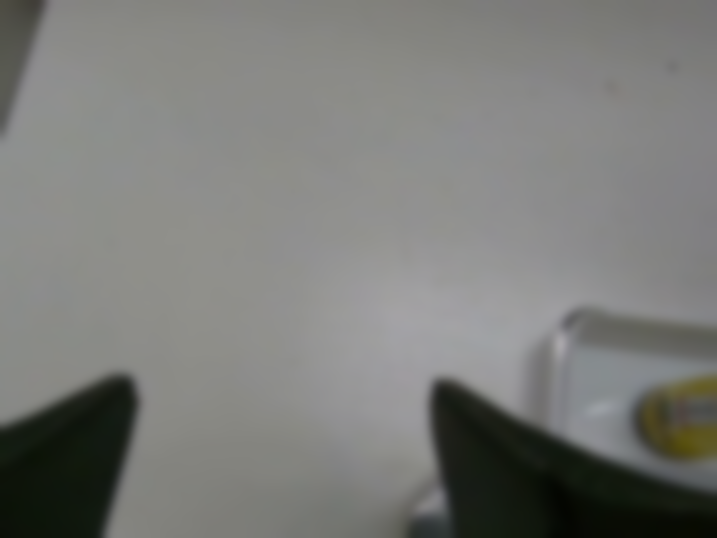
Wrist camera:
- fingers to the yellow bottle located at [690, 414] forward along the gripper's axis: 5.3 centimetres
